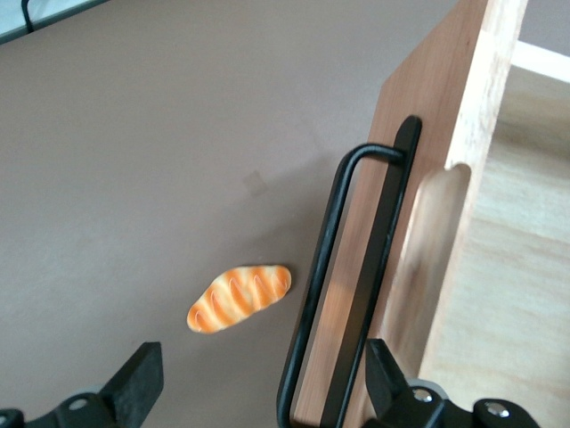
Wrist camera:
- So how far away from us is the surface at (93,245) in this picture, in mm? Just the number.
= 420
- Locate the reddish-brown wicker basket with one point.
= Reddish-brown wicker basket not found.
- Check whether the camera can see a small orange bread-shaped toy. Write 1 for yes and 0 for no.
= 1
- What's the camera's distance to the surface at (329,224), in mm? Just the number.
= 175
